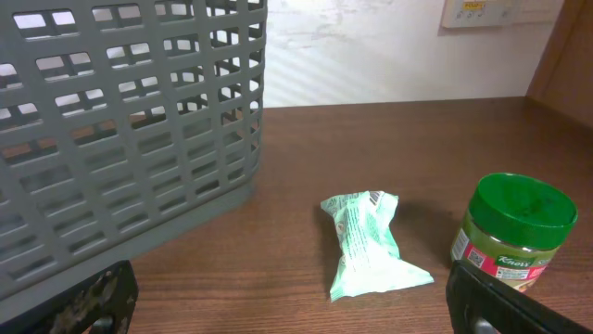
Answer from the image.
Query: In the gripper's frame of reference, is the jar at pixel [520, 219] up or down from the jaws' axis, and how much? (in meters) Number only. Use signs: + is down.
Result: 0.053
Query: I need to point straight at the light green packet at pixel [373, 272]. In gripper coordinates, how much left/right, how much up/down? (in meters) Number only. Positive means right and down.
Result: 0.065, 0.109
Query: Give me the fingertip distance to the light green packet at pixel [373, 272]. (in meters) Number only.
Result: 0.172
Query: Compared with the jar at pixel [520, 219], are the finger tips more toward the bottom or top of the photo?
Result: bottom
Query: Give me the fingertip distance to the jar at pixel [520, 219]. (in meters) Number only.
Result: 0.203
